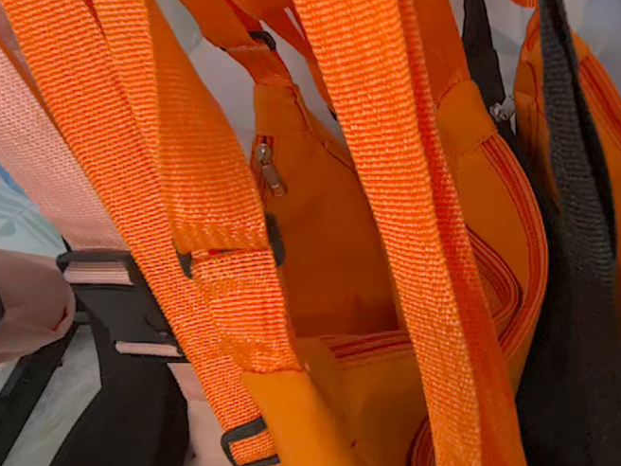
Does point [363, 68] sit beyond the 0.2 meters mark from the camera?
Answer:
no
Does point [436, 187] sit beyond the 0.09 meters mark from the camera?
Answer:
yes
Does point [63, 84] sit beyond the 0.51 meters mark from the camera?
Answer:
no
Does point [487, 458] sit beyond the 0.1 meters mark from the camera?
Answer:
yes
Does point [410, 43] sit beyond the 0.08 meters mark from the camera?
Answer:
yes
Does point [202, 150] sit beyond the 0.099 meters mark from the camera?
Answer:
yes
